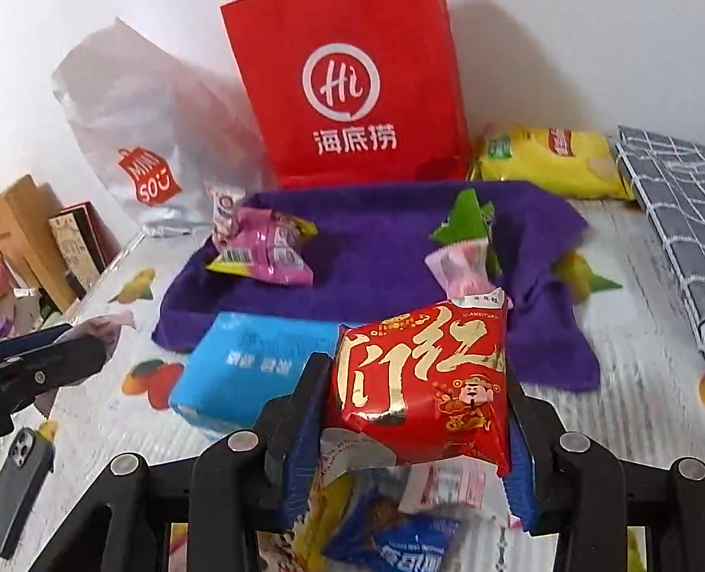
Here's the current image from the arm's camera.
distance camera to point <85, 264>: 818 millimetres
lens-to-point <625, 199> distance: 362 millimetres
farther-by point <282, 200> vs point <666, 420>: 284 millimetres
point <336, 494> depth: 224 millimetres
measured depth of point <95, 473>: 277 millimetres
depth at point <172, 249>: 522 millimetres
